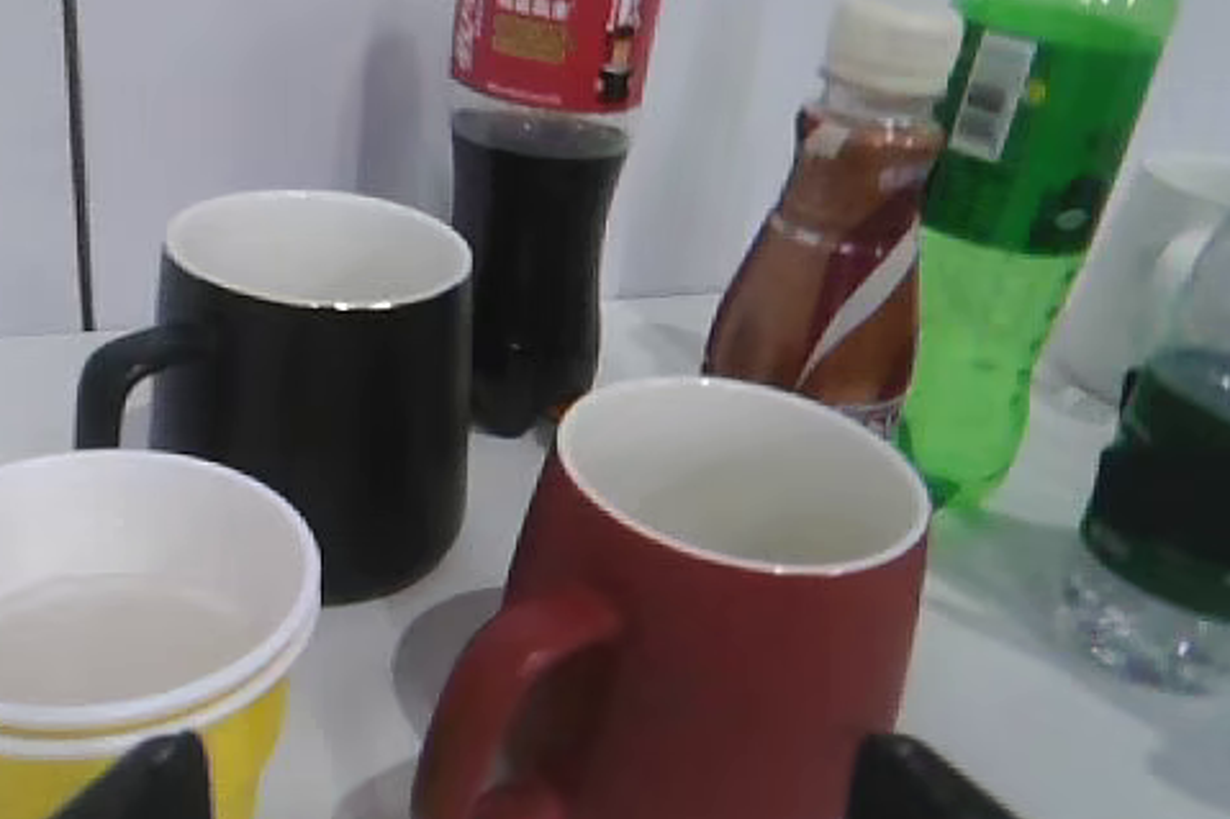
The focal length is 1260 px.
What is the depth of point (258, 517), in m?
0.228
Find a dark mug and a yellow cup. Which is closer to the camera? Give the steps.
Dark mug: at (309, 347), depth ≈ 30.2 cm
Yellow cup: at (8, 740), depth ≈ 18.0 cm
Depths: 18.0 < 30.2
Closer: yellow cup
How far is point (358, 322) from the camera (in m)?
0.303
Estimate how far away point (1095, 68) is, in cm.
34.8
